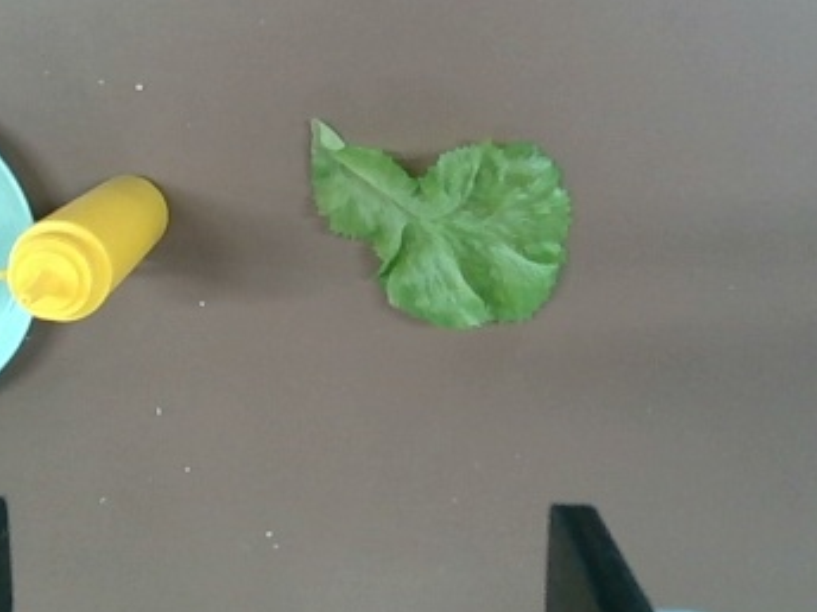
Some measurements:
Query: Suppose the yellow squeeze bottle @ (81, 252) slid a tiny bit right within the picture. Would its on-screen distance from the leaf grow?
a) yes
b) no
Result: b
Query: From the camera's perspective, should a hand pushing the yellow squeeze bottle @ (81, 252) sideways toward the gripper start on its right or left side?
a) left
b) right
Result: a
